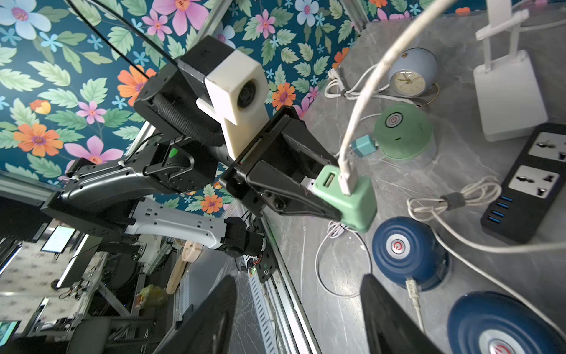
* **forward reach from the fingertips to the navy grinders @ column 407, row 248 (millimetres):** 124
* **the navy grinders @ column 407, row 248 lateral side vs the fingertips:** right
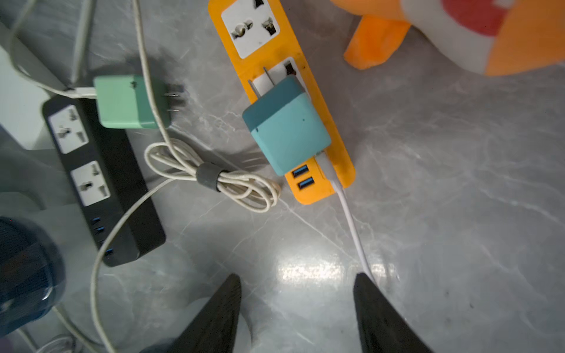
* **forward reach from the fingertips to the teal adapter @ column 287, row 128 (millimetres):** 55
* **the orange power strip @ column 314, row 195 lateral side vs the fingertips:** right
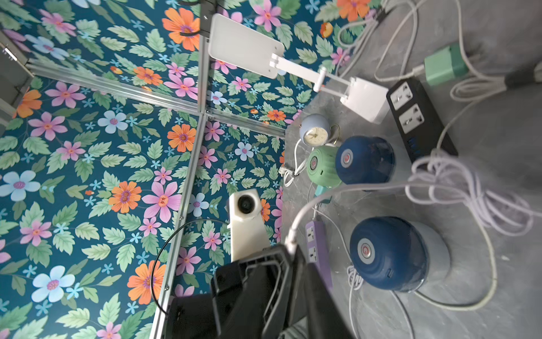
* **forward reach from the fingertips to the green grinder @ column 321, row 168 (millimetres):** 281
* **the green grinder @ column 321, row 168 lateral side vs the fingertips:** right
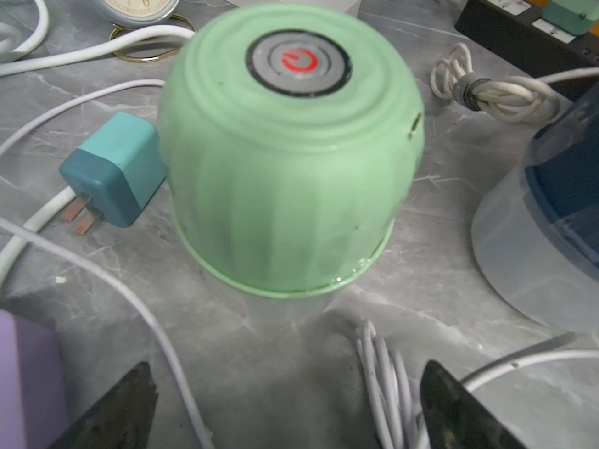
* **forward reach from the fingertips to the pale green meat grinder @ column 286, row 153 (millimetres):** 7
